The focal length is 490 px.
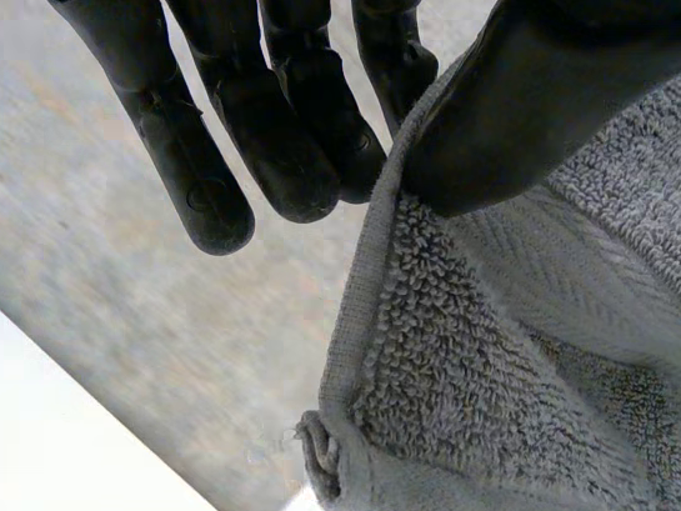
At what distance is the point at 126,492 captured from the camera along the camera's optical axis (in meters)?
0.582

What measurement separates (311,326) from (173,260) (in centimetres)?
20.3

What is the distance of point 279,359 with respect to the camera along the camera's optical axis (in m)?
0.675

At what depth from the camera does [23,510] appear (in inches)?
20.26

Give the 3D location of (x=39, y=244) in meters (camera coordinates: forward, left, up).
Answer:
(0.625, 0.374, 0.014)

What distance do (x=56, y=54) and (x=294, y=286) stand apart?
16.53 inches

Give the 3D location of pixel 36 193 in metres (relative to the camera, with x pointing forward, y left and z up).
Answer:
(0.623, 0.377, 0.078)

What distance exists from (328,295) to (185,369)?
210mm

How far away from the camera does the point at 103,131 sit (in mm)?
634

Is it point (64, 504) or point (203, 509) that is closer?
point (64, 504)

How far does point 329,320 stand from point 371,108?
307mm

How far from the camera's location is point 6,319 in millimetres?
614

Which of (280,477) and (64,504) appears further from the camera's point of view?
(280,477)

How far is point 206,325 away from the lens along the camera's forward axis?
2.164 feet

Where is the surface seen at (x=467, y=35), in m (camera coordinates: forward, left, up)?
(0.717, -0.191, 0.330)

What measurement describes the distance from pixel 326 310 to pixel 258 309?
9.3 centimetres

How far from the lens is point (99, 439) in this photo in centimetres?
60.7

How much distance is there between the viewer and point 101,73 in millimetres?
633

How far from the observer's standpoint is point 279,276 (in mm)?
674

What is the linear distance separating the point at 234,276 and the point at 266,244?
6.1cm

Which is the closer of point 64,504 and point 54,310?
point 64,504
